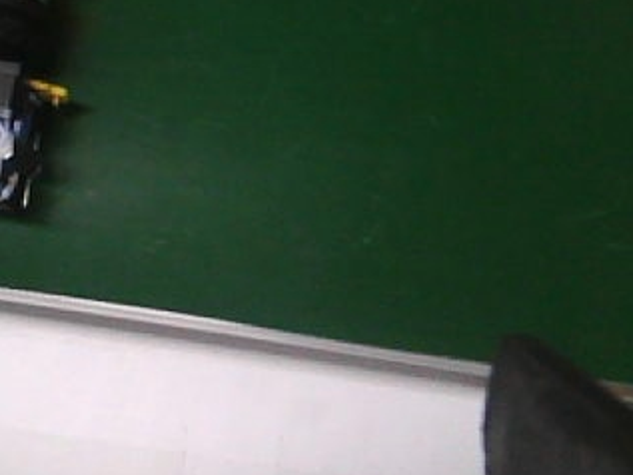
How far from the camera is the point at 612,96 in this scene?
277 millimetres

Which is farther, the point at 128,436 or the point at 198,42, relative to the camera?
the point at 128,436

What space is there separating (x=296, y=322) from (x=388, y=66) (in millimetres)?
77

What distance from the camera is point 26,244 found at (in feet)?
0.877

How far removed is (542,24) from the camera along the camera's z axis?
0.920 ft

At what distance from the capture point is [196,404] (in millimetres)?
326

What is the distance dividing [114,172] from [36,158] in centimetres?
2.3

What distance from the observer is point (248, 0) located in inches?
11.07

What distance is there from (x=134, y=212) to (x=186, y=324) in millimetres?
34

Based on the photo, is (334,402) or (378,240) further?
(334,402)

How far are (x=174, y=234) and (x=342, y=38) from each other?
74 millimetres

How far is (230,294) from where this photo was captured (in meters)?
0.264

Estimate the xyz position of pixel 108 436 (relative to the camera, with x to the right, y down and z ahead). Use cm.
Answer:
(-6.9, 6.6, 32.4)

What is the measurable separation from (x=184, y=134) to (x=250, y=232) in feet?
0.112

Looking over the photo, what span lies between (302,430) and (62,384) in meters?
0.081

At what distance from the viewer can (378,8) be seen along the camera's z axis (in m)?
0.281

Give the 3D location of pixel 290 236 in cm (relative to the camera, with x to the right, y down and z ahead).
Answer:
(-0.7, 0.0, 26.8)

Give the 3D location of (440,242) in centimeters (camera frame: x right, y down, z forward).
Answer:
(3.3, 0.1, 26.8)

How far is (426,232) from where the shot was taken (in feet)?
0.880

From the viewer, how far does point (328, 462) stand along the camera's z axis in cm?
32.3
